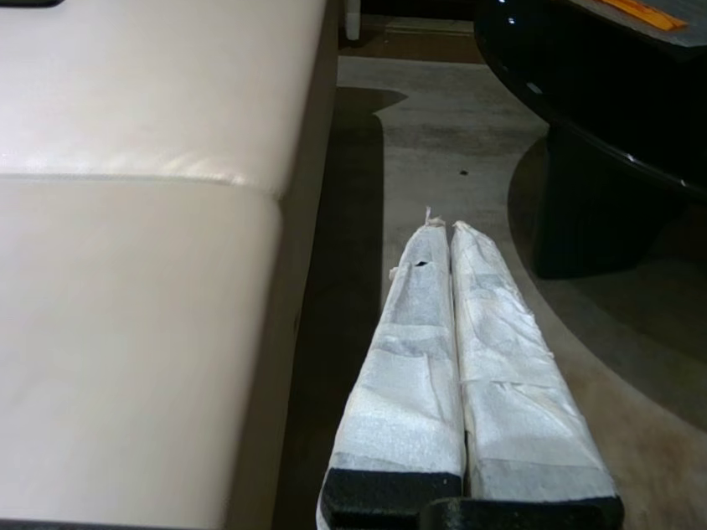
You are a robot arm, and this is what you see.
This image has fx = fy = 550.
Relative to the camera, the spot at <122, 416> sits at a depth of 349 millimeters.
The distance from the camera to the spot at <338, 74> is 1594 millimeters.
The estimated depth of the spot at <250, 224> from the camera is 499 millimeters.
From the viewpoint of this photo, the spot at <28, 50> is 709 millimeters away.
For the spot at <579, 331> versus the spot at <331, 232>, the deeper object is the spot at <331, 232>.
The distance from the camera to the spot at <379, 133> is 1388 millimeters.
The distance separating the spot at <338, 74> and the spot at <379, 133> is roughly 320 millimeters.
